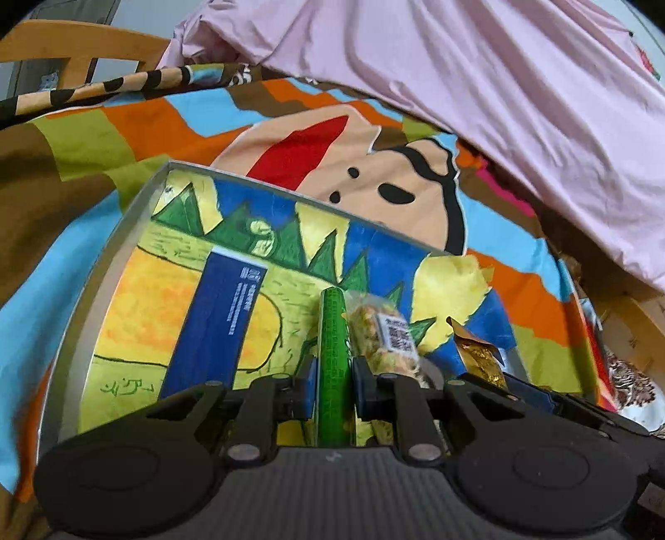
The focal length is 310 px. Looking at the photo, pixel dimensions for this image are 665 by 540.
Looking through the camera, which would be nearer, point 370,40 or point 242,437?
point 242,437

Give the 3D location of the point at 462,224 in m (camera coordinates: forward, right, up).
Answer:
(0.376, 0.168, 0.084)

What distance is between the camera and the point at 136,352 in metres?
0.144

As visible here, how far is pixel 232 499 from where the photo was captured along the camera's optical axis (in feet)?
0.144

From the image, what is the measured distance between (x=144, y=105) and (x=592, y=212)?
0.709 metres

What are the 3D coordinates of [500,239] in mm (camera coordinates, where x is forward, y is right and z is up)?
(388, 234, 69)

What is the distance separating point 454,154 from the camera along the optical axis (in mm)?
416

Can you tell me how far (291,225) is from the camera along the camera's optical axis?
0.263 m

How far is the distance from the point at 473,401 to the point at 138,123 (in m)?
0.320

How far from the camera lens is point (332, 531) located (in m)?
0.038

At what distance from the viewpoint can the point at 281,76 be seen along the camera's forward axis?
1.641 ft

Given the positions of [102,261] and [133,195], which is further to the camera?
[133,195]

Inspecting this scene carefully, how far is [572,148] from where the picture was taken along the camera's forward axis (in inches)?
15.68

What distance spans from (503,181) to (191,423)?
577 mm

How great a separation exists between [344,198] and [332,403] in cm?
23.2

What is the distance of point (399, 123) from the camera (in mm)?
408

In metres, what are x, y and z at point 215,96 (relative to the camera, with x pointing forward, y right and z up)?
(0.301, -0.145, 0.233)

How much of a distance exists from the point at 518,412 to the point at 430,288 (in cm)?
25.5

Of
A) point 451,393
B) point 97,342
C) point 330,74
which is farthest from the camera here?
point 330,74

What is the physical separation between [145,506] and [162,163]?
9.99 inches

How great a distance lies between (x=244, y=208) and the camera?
0.246 metres

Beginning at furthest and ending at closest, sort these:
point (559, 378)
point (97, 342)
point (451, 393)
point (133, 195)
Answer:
point (559, 378)
point (133, 195)
point (97, 342)
point (451, 393)
